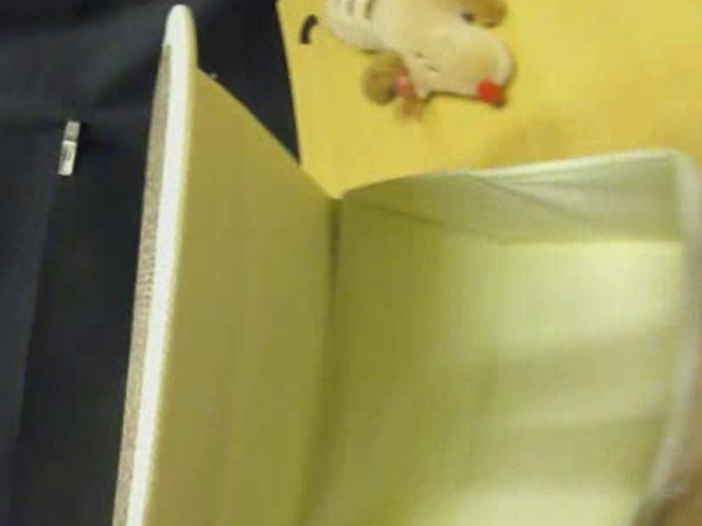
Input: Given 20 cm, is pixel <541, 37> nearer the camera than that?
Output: No.
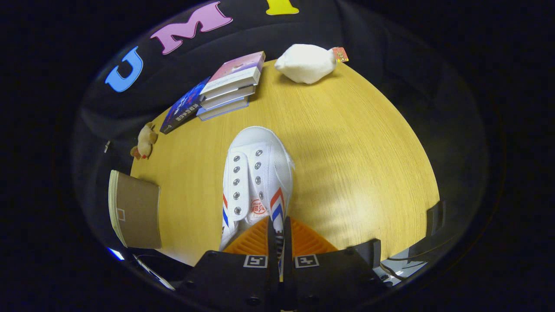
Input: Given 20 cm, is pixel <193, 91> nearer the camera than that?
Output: No.
